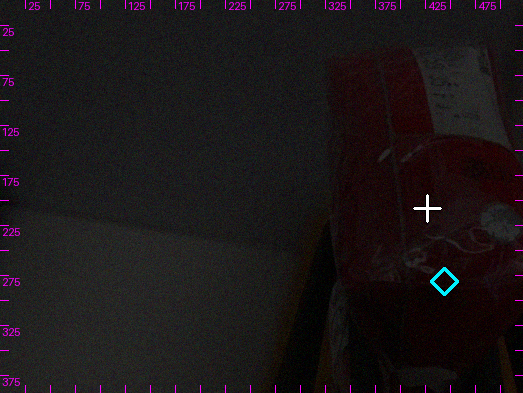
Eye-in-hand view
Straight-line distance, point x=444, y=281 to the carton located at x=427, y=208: one centimetre.
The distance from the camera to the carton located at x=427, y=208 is seven centimetres.
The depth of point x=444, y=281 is six centimetres.
